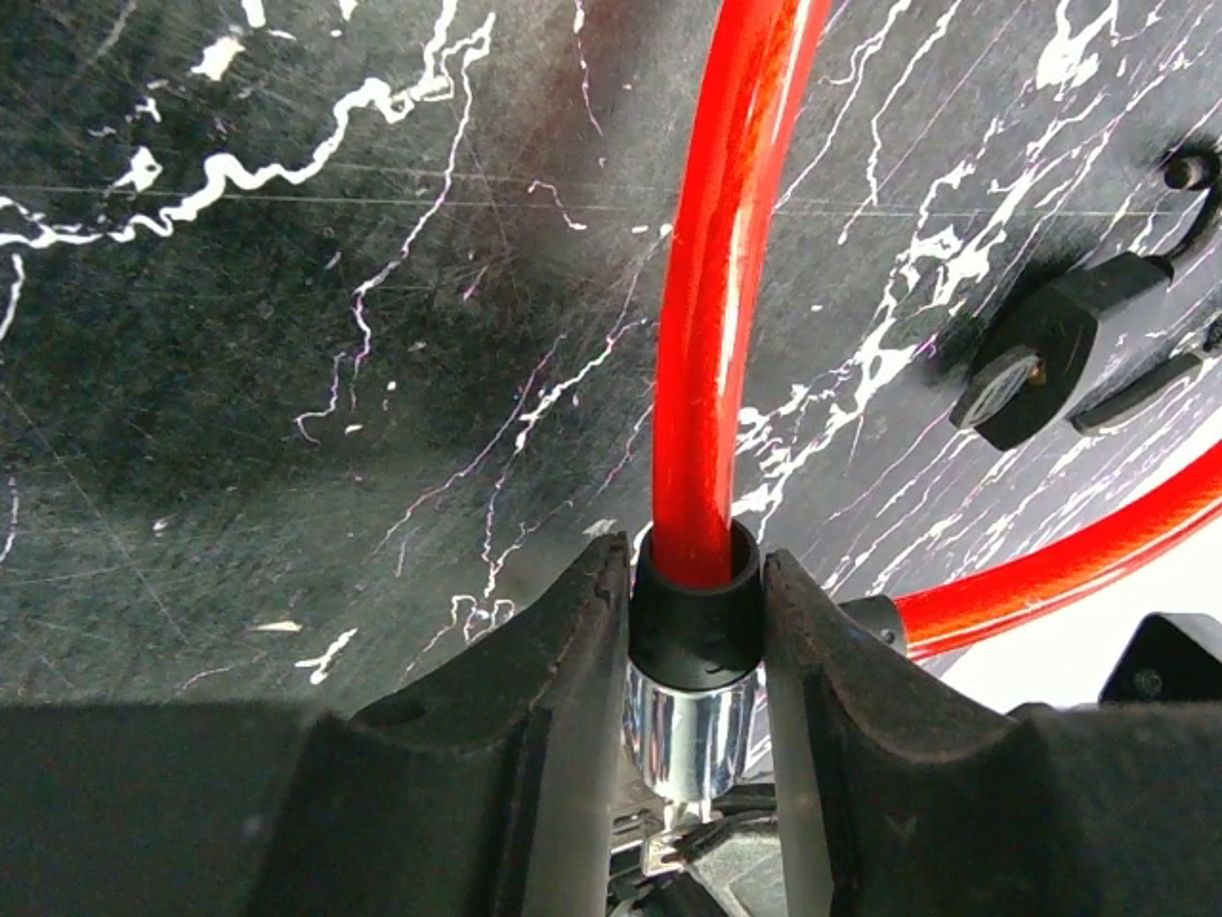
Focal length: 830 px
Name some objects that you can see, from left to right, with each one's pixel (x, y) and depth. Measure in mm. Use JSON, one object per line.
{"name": "black plastic part", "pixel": [684, 639], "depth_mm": 133}
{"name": "black plastic part", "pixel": [1075, 321], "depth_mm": 225}
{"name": "black plastic part", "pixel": [1175, 373], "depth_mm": 399}

